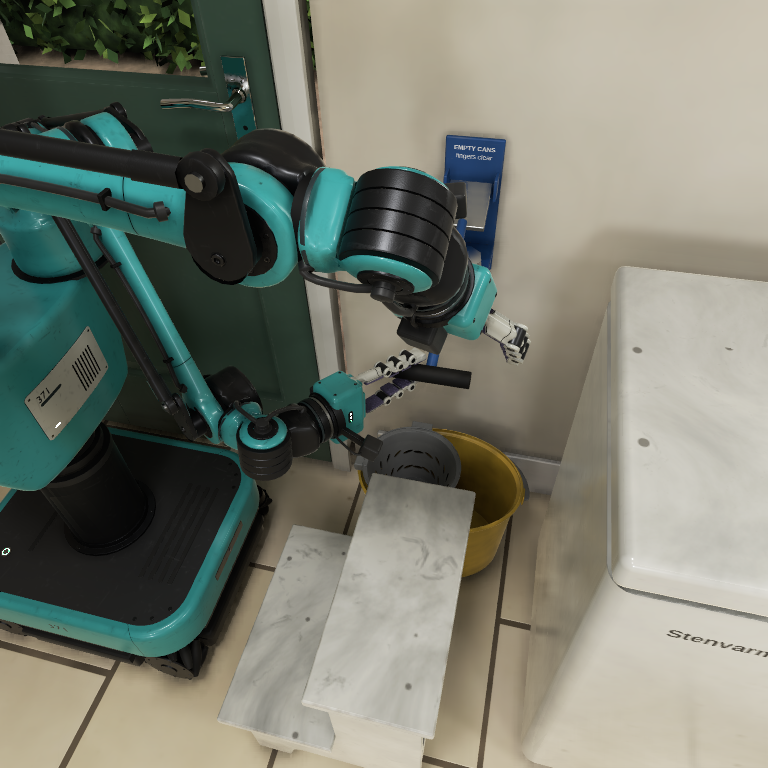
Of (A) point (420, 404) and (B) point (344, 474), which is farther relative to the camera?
(B) point (344, 474)

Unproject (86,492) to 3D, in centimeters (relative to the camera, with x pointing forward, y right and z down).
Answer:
(120.0, -57.5, 21.0)

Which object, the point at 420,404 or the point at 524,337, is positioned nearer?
the point at 524,337

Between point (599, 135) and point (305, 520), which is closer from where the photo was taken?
point (599, 135)

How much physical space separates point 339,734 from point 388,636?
0.266 m

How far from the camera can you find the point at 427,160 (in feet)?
3.562

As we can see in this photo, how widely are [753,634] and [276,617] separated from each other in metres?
0.833

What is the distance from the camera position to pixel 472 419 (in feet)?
5.076

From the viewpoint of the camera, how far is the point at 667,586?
0.632 metres

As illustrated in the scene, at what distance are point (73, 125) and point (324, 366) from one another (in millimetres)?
842

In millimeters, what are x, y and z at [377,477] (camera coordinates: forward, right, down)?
(1124, -12, 169)

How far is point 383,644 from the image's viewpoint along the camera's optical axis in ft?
3.015

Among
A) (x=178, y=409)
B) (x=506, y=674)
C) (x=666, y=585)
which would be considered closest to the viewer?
(x=666, y=585)

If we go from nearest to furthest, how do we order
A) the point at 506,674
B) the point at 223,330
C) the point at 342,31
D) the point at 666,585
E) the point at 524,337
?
the point at 524,337 < the point at 666,585 < the point at 342,31 < the point at 506,674 < the point at 223,330

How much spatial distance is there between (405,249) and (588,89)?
74.1 centimetres

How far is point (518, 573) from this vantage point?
1519mm

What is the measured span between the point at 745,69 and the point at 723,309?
0.338 m

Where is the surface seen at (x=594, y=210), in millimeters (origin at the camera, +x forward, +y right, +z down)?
(1077, 365, -301)

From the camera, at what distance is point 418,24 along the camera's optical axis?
3.063 feet

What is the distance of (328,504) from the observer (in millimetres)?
1670

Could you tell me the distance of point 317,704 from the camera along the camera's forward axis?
866mm

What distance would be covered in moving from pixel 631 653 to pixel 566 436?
78.0 cm

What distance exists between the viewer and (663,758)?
1.010m
